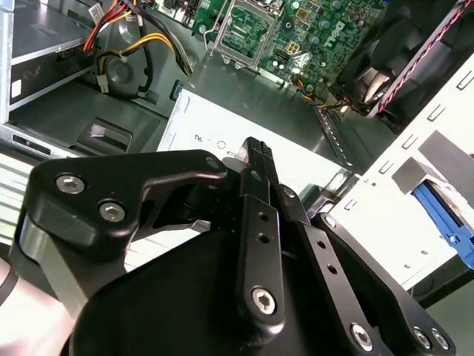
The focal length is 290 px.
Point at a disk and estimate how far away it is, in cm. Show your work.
Location: (444, 219)
Opposite edges: (439, 232), (458, 217)
Apparent span = sqrt((458 - 439)**2 + (232 - 217)**2) = 24 px
Actual span ~ 2.4 cm
Depth = focal length * actual span / apparent span = 290 * 2.4 / 24 = 29.0 cm
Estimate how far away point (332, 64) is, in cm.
31.1
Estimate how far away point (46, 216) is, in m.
0.068
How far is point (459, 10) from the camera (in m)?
0.156
